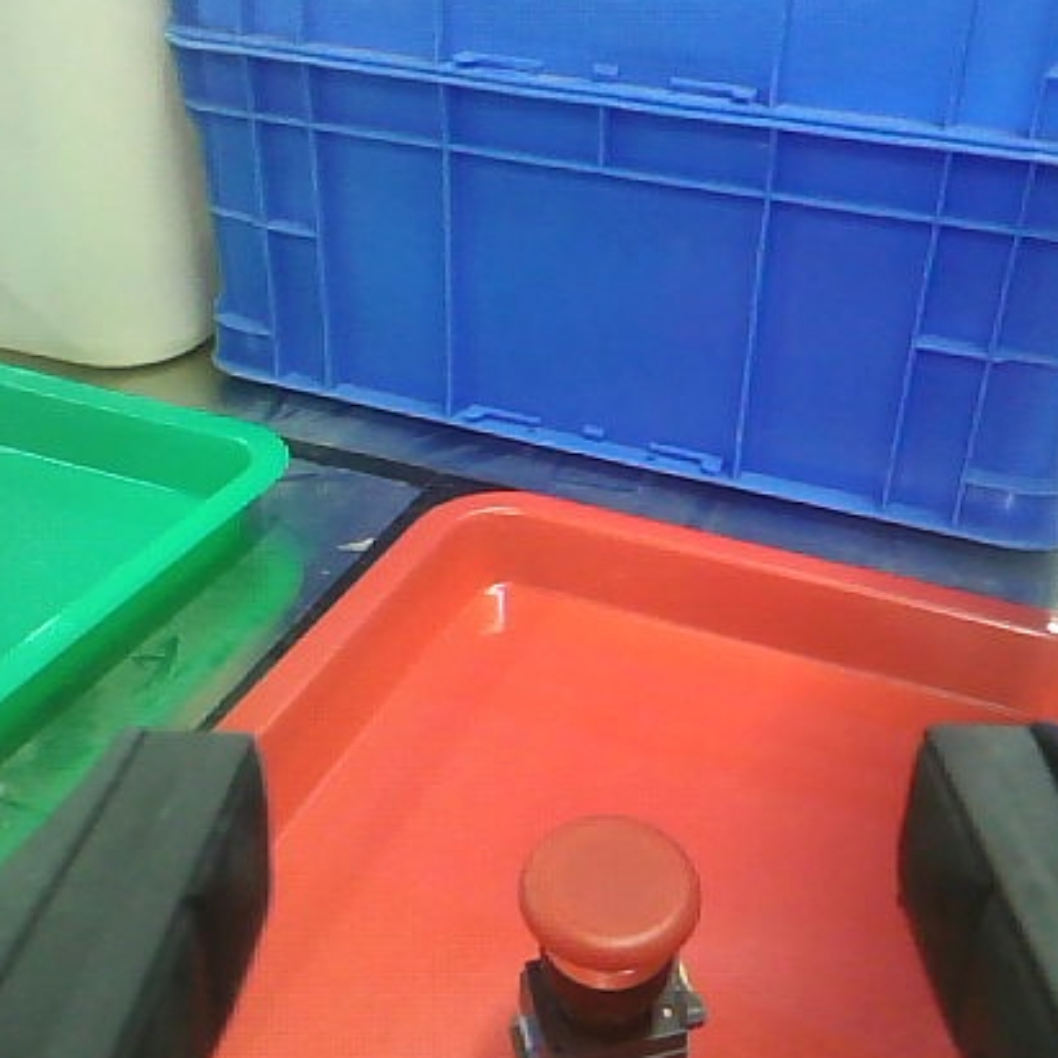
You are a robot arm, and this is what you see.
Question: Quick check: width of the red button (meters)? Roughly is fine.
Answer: 0.04

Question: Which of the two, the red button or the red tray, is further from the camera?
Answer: red tray

